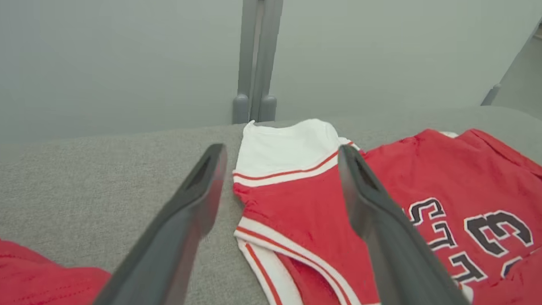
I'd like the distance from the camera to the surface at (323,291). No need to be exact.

211mm.

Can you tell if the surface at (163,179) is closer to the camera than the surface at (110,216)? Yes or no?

No.

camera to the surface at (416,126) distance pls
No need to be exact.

437mm.

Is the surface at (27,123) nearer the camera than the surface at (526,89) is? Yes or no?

Yes.

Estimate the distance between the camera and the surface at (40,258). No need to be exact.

173mm.

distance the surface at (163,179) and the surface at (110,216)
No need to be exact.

58mm.

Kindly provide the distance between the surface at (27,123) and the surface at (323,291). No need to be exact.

665mm.

